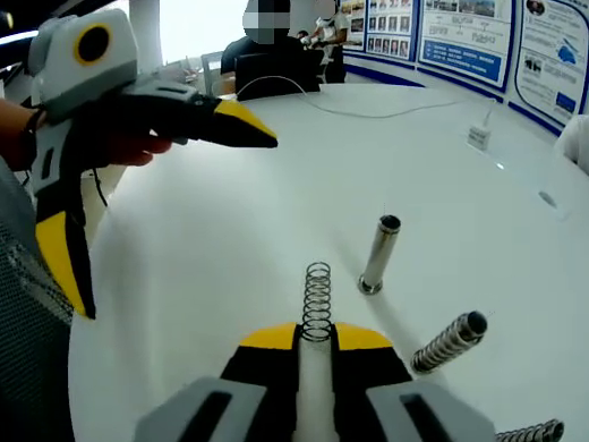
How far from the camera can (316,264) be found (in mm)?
168

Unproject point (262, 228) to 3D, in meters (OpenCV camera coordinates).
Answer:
(-0.027, 0.006, 0.198)

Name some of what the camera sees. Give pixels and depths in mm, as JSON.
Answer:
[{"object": "bare pin", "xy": [378, 254], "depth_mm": 123}, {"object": "spring", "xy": [315, 299], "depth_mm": 147}]

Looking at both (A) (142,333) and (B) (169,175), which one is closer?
(A) (142,333)

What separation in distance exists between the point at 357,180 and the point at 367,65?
152.69 inches

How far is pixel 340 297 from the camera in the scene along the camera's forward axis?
147mm

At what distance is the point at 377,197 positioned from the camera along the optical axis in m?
0.22

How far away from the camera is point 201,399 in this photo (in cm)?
4.7

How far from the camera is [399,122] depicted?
394mm

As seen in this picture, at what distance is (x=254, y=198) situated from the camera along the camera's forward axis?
229 mm

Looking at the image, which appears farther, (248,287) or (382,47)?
(382,47)

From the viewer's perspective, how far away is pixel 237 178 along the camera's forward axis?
258 millimetres

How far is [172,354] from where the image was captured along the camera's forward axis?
118mm

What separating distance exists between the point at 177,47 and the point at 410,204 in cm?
462.1

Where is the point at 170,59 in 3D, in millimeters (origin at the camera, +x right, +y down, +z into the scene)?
(-2275, -2773, 3067)

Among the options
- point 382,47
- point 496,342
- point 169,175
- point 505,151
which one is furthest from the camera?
point 382,47

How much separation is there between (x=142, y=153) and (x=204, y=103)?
0.222ft

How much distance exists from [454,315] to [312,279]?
0.339ft
